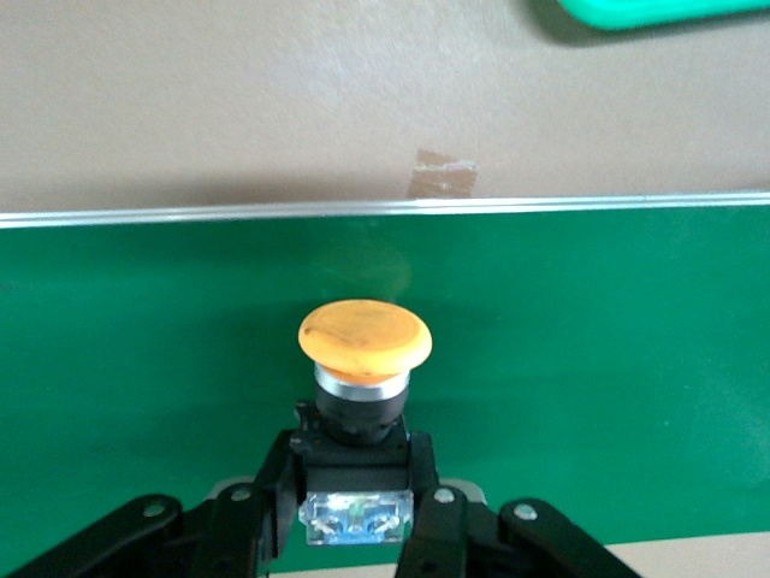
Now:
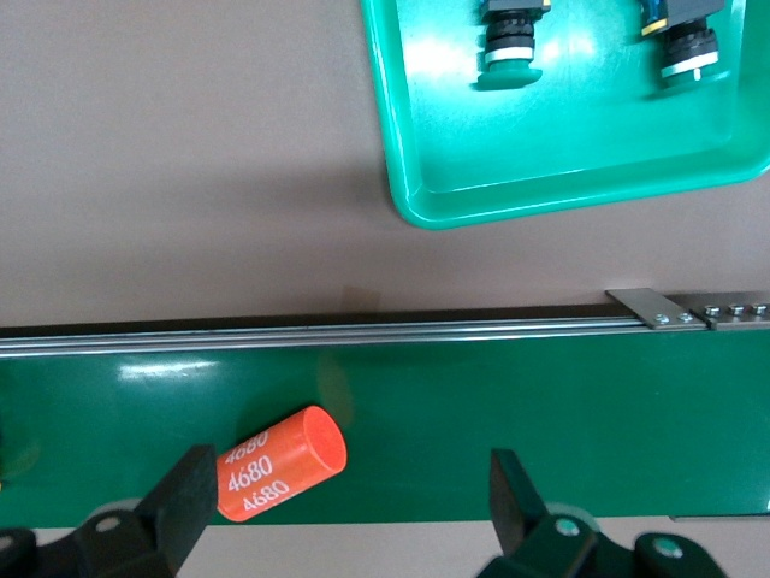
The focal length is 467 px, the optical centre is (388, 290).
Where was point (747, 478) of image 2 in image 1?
out of view
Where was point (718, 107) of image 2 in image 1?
out of view
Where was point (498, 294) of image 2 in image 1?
[661, 173]
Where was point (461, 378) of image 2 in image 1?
[669, 283]
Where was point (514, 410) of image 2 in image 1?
[744, 342]
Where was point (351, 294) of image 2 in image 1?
[431, 166]
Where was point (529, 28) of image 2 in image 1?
out of view
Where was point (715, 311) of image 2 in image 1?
out of view
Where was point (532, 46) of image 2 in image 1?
out of view
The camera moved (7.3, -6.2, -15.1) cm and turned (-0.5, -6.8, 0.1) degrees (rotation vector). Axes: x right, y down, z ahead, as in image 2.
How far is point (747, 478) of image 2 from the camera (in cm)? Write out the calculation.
In image 1: out of view, so can't triangulate
Estimated depth ≈ 32.5 cm
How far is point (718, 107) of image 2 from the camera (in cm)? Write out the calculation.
In image 1: out of view, so can't triangulate
Estimated depth ≈ 30.5 cm
